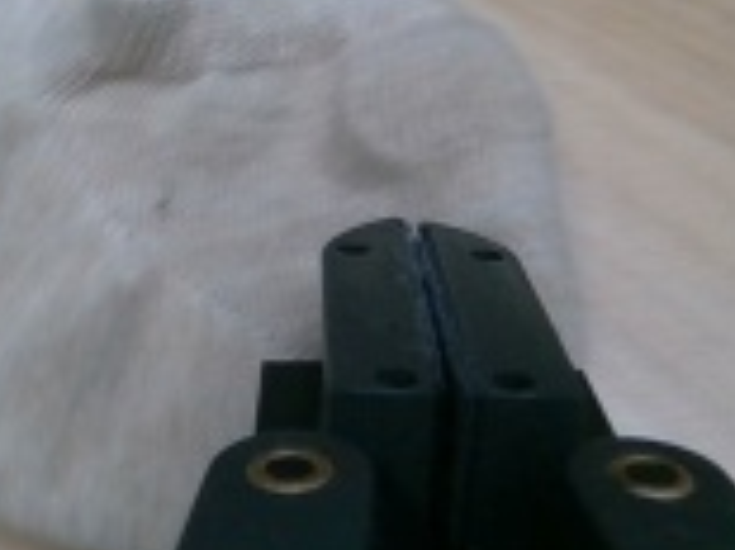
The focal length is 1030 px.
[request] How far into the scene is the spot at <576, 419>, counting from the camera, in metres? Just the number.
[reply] 0.074
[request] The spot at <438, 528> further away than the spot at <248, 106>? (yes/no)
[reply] no
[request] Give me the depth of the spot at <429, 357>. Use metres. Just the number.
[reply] 0.079
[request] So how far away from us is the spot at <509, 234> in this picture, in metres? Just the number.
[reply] 0.113
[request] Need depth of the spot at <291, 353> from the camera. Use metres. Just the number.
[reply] 0.100
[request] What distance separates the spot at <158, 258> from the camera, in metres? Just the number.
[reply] 0.103
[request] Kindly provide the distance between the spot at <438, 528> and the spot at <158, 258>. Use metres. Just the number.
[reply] 0.042
